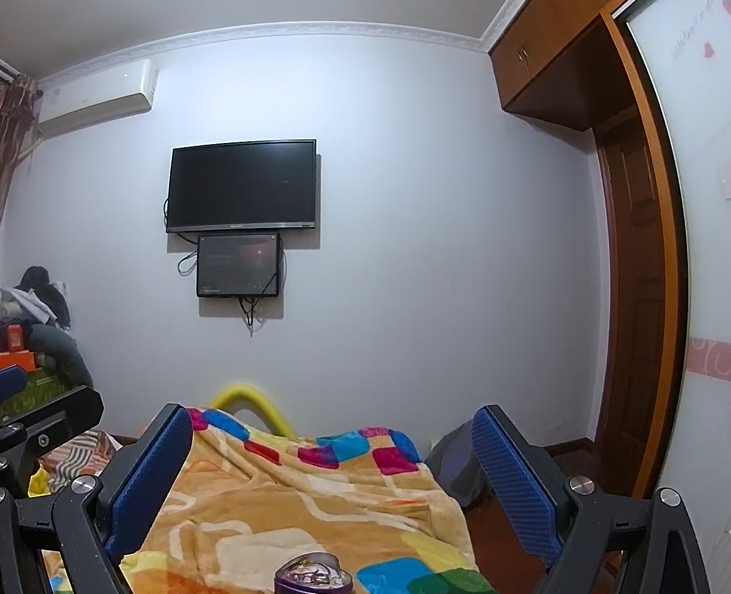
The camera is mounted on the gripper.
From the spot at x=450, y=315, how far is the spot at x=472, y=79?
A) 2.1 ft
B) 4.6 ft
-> B
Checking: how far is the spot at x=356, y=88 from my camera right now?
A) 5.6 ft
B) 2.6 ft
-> A
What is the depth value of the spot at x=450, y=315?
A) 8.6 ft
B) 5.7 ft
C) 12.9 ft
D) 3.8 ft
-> B
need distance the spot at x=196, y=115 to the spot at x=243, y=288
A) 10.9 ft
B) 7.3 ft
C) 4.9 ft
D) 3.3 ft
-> D
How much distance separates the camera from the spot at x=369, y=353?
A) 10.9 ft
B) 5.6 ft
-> B
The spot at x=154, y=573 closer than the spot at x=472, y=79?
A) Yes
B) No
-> A
